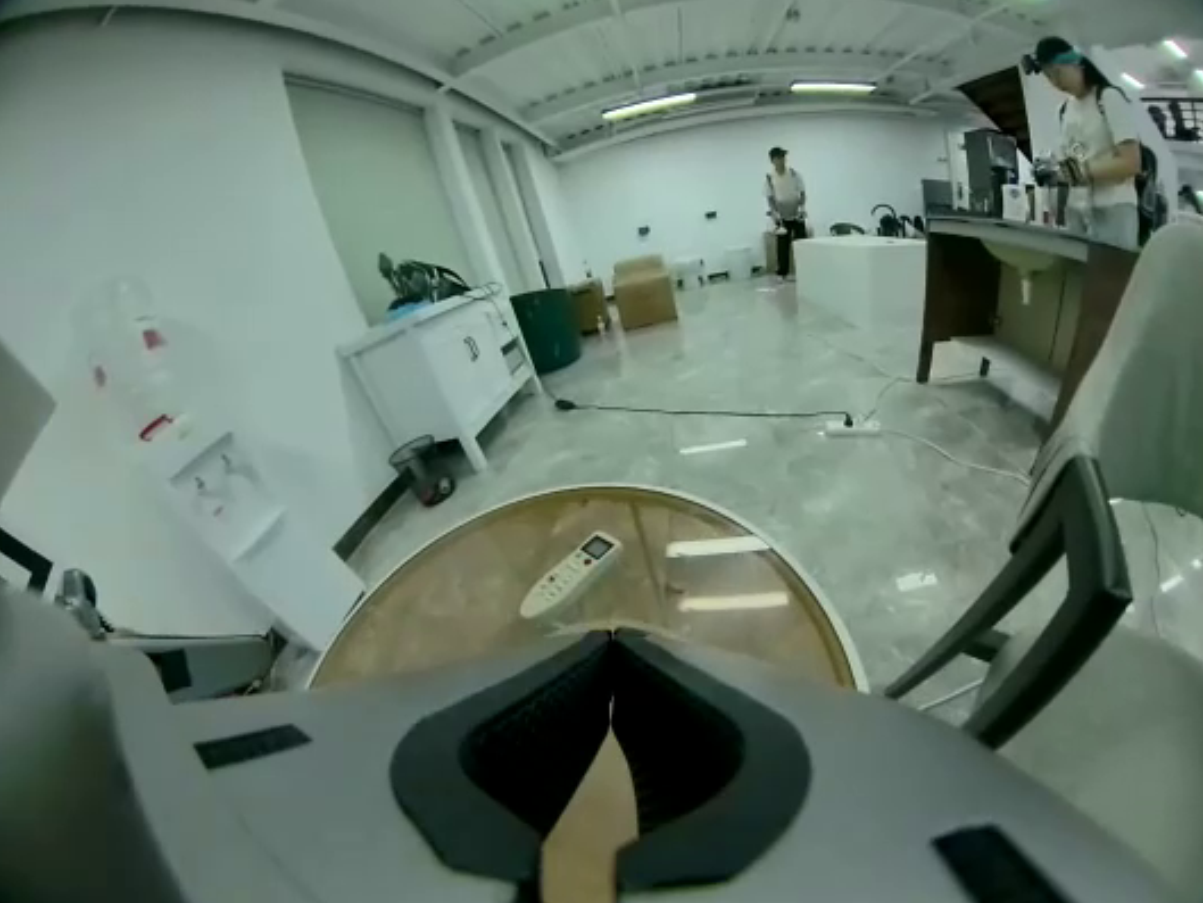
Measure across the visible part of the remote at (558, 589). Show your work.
Actual size ≈ 12.8 cm
Endpoints: (528, 620), (613, 535)
Apparent size = √((613 - 528)² + (620 - 535)²) = 120 px
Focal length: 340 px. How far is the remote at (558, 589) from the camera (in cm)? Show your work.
Depth = focal length × actual size / apparent size = 340 × 12.8 / 120 = 36.3 cm
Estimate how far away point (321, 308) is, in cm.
123.4
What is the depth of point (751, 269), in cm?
493.5
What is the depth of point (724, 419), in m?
1.472
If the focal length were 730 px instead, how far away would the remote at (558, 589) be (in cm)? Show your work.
Depth = focal length × actual size / apparent size = 730 × 12.8 / 120 = 77.9 cm
